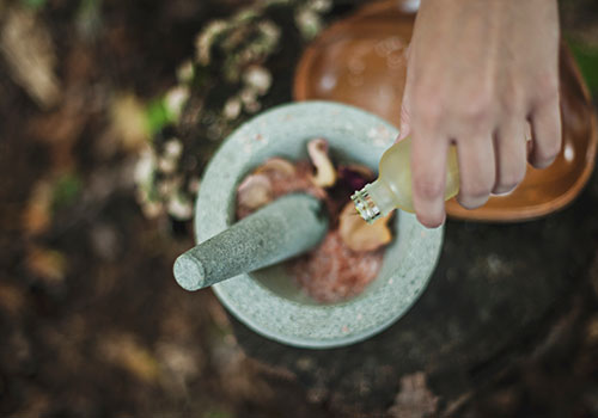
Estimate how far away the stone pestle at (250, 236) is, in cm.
38.6
